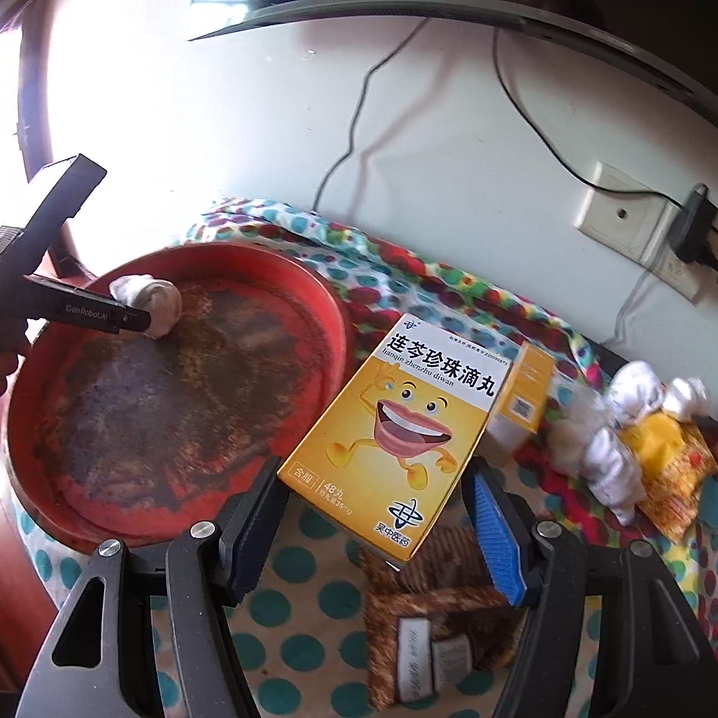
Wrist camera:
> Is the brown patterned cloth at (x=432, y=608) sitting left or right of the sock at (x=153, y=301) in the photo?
right
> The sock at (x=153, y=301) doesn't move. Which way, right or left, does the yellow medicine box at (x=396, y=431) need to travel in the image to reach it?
left
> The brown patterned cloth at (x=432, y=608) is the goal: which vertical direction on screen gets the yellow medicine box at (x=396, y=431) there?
down
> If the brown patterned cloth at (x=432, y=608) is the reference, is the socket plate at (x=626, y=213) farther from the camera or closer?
farther
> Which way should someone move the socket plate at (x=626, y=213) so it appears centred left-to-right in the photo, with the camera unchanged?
left
